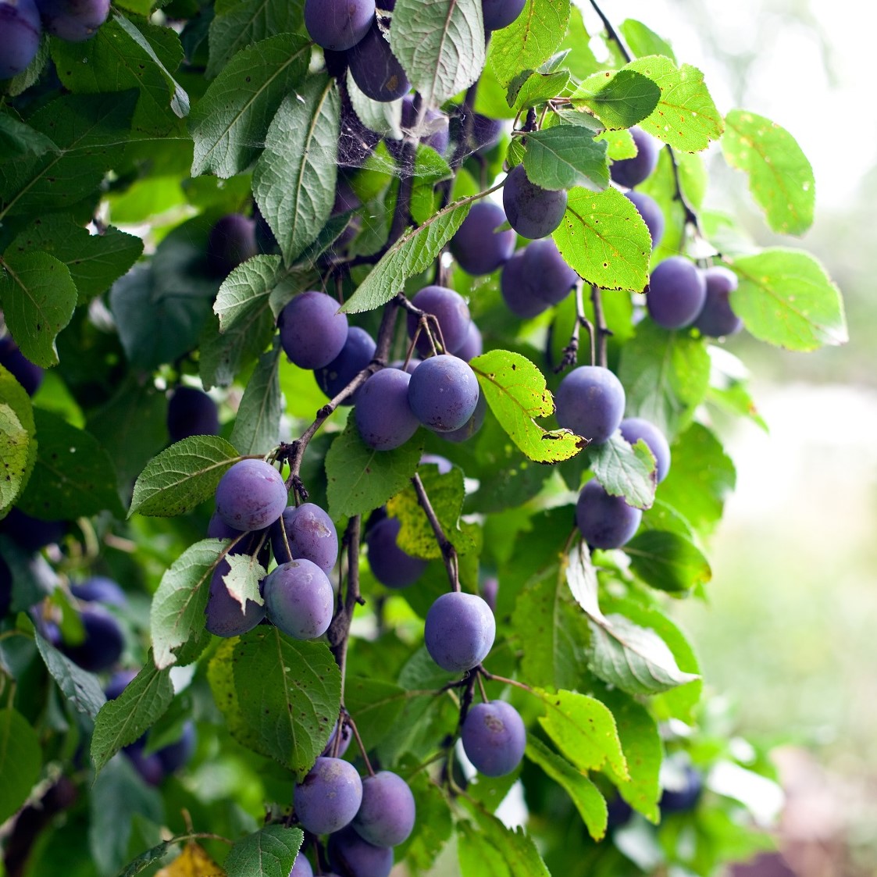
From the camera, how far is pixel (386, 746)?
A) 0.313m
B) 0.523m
B

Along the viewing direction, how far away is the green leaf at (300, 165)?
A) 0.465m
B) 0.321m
A

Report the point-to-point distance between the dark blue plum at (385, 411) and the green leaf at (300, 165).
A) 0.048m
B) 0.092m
B

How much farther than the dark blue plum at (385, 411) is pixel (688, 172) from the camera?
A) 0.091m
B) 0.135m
B

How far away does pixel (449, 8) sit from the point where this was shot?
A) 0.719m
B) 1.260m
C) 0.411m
C

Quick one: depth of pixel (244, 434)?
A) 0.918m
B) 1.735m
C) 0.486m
C

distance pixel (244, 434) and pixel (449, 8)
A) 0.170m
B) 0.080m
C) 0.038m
A

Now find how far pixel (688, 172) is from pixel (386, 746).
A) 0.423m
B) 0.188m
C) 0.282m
C

